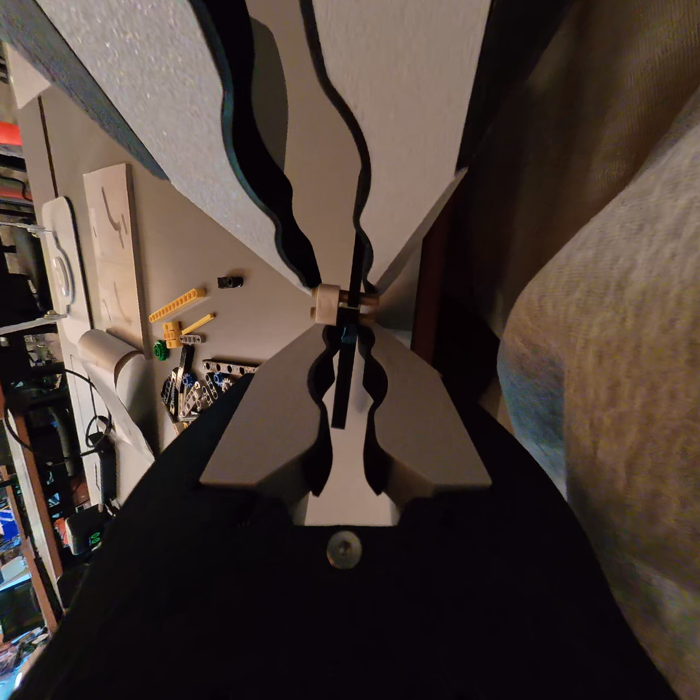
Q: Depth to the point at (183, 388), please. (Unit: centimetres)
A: The depth is 28.6 centimetres.
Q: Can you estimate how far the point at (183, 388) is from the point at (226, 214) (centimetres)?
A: Roughly 25.5 centimetres in a straight line.
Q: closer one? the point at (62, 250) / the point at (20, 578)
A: That would be the point at (62, 250).
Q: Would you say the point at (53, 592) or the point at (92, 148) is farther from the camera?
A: The point at (53, 592), by depth.
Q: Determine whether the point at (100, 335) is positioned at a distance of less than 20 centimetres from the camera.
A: Nope
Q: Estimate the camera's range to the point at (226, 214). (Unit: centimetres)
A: That's 7.9 centimetres.
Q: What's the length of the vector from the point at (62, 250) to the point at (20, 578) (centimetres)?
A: approx 671.3 centimetres
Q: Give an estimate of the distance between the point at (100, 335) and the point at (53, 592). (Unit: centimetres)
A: 254.1 centimetres or so.
